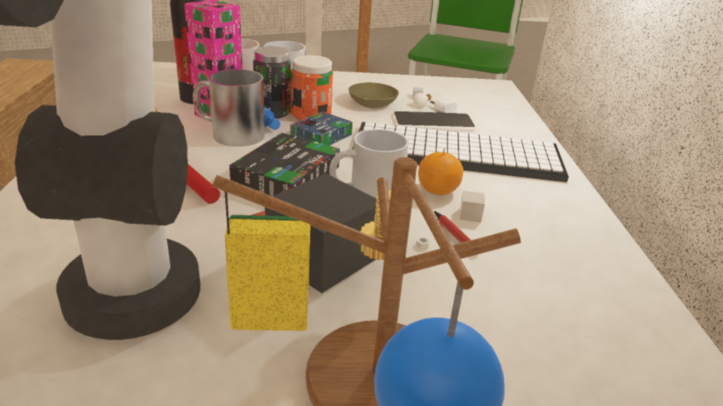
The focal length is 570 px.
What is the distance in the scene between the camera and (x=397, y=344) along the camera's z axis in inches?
11.23

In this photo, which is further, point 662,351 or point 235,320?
point 662,351

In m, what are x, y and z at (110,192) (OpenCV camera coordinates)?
(-0.220, -0.010, 0.500)

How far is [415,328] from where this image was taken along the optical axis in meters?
0.288

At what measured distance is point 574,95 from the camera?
3.791 ft

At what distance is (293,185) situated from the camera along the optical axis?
0.800 meters

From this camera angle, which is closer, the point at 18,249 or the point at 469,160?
the point at 18,249

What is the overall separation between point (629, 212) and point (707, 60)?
27.0cm

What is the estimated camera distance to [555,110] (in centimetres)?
125.3

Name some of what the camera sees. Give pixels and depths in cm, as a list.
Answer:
- jar [311, 86]: 103.7 cm
- phone [435, 121]: 110.1 cm
- box [212, 43]: 96.5 cm

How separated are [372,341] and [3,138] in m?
2.058

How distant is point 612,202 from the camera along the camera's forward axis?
3.235ft

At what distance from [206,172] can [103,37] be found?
41.3cm

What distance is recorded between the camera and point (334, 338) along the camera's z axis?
574 millimetres

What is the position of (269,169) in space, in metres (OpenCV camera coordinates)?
(-0.134, -0.049, 0.832)

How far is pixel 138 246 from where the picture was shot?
1.832ft

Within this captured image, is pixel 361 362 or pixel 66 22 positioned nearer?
pixel 66 22

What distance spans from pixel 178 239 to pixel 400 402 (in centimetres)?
52.4
